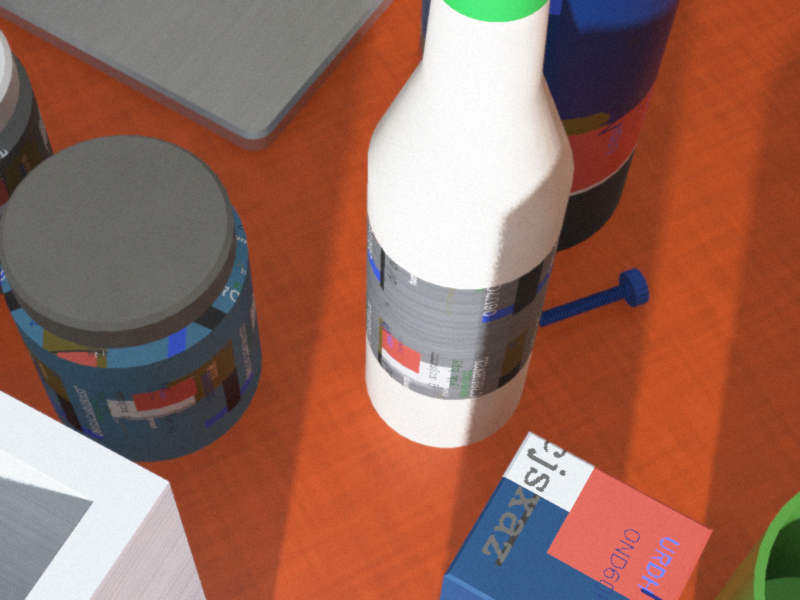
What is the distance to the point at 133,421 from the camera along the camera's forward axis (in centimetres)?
45.7

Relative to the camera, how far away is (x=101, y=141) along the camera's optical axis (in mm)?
441

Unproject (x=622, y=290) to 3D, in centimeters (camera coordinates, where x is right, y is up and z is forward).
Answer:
(8.6, 0.4, 52.4)

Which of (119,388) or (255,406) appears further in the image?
(255,406)

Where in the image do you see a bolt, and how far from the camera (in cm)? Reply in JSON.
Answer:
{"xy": [625, 290], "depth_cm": 52.4}

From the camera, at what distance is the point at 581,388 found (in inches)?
20.19

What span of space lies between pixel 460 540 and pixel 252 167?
0.591 feet

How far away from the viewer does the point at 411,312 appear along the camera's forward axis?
0.421 metres

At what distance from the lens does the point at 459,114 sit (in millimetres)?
352

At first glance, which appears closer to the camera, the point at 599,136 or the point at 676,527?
the point at 676,527

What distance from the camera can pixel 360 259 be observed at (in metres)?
0.539

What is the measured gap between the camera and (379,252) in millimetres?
411

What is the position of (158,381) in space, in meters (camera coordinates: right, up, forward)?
(-0.077, -0.026, 0.435)

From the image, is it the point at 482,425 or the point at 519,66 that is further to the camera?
the point at 482,425

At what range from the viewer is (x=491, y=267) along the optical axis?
0.390 meters

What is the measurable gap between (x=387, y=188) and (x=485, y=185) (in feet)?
0.103

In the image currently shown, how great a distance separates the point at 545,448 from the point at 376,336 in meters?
0.164
